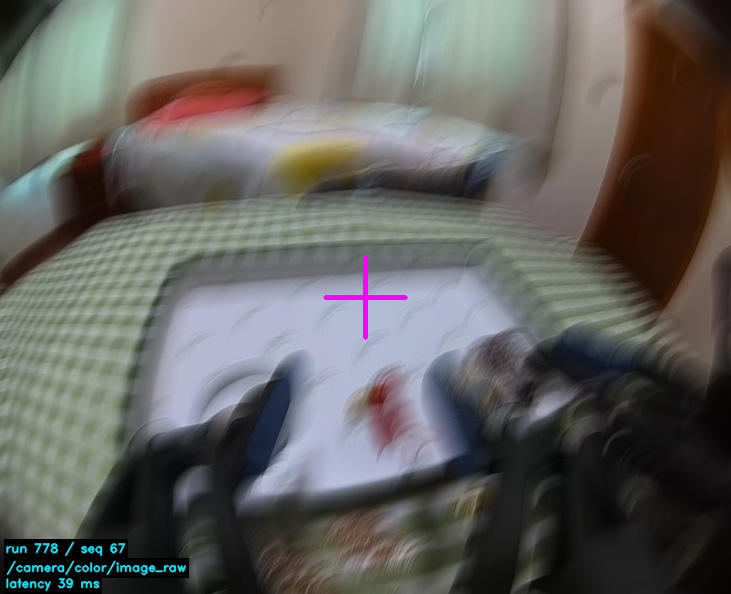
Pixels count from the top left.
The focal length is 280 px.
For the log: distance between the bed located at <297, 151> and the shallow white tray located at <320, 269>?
34.4 centimetres
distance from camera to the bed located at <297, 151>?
48.8 centimetres
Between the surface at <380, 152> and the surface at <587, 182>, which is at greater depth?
the surface at <587, 182>
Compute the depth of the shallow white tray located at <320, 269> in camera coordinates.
27.5 centimetres
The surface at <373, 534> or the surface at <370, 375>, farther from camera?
the surface at <370, 375>
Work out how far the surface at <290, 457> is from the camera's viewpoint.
14.7 centimetres
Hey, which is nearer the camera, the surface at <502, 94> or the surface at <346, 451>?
the surface at <346, 451>
